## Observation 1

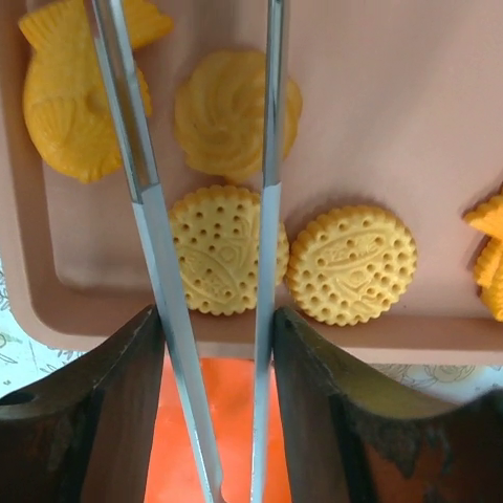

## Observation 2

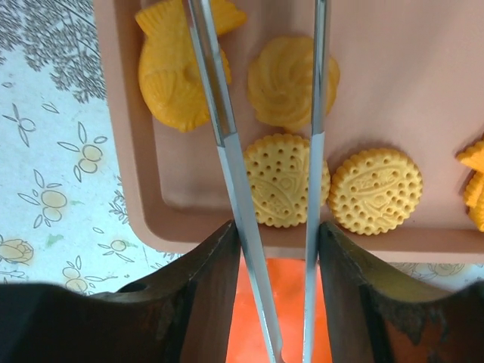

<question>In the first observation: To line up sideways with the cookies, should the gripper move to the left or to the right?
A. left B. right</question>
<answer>B.</answer>
